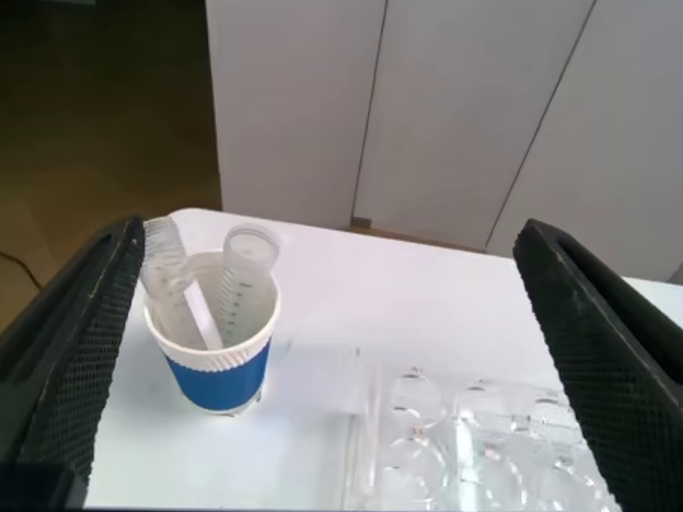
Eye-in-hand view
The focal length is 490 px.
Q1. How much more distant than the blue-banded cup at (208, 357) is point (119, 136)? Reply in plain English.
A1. Along the viewing axis, point (119, 136) lies beyond the blue-banded cup at (208, 357) by 5.2ft.

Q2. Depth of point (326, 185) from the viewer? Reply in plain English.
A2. In camera coordinates, point (326, 185) has a depth of 4.4ft.

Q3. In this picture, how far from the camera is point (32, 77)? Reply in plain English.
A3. Measured from the camera, point (32, 77) is 6.9ft away.

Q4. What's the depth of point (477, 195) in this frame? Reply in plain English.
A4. In camera coordinates, point (477, 195) has a depth of 4.5ft.

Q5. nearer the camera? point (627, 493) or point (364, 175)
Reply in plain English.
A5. Between point (627, 493) and point (364, 175), the lens is nearest to point (627, 493).

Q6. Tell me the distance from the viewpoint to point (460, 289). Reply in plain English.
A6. In this image, the depth of point (460, 289) is roughly 1.4ft.

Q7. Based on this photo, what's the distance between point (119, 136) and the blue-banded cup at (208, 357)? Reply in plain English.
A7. Going straight from point (119, 136) to the blue-banded cup at (208, 357) covers 6.1ft.

